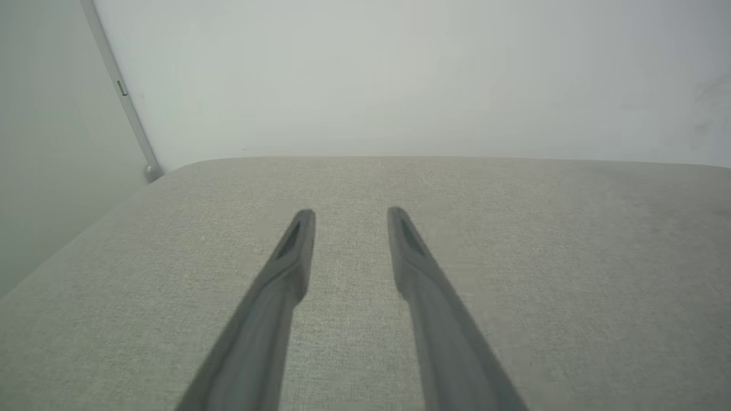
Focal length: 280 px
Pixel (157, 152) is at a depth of 81.0 cm.
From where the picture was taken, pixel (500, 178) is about 41.4 cm away.
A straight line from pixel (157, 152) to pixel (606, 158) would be 123.8 cm long.
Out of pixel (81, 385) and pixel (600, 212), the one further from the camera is pixel (600, 212).
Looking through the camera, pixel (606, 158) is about 68.7 cm away.
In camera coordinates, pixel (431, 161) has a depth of 48.4 cm.
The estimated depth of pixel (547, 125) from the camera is 66.1 cm.
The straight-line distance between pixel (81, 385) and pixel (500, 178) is 49.5 cm.
